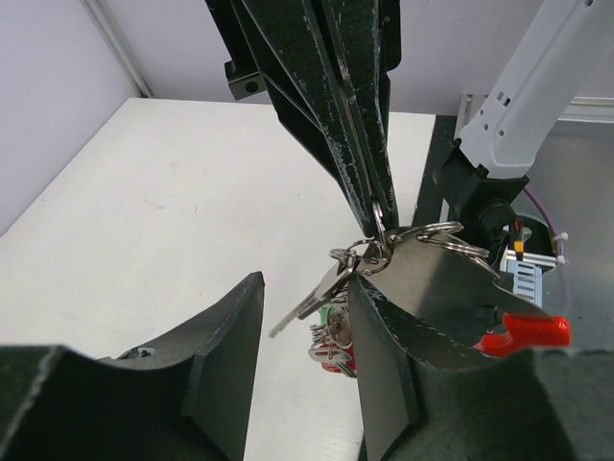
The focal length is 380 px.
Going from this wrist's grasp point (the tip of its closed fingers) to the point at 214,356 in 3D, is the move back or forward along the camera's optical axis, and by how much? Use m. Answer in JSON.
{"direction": "back", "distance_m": 0.075}

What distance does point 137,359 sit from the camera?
6.5cm

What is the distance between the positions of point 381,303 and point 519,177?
0.334 meters

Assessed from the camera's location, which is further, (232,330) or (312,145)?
(312,145)

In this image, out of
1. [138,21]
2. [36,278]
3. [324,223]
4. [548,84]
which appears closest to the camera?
[548,84]

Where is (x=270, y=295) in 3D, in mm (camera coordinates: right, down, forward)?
(-52, 78, 503)

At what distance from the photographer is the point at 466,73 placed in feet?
2.085

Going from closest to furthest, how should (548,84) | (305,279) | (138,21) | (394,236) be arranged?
(394,236)
(548,84)
(305,279)
(138,21)

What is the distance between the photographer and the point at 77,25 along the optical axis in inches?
29.01

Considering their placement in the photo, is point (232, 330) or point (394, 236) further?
point (394, 236)

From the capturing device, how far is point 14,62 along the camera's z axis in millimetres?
652

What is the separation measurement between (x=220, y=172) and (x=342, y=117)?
22.69 inches

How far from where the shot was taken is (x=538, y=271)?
45.2 centimetres

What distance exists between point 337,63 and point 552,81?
273mm

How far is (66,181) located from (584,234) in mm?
871

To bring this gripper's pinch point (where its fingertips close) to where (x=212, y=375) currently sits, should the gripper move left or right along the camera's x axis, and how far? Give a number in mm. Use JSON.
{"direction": "left", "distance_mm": 17}

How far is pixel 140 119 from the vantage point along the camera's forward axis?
0.810 metres

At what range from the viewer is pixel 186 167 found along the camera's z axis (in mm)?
688

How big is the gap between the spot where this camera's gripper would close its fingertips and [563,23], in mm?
282

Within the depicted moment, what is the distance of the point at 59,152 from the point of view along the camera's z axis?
0.750 m

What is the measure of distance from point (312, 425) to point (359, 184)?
352mm

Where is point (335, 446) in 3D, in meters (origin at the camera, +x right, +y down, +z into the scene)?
(0.027, 0.216, 0.386)

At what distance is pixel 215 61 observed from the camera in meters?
0.779

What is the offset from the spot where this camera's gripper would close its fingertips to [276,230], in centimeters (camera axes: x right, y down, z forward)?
(-4.7, -2.5, 41.5)

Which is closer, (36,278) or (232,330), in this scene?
(232,330)

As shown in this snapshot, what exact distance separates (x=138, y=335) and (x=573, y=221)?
592 millimetres

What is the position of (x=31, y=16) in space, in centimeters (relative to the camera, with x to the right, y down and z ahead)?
(-49.4, -38.9, 66.3)
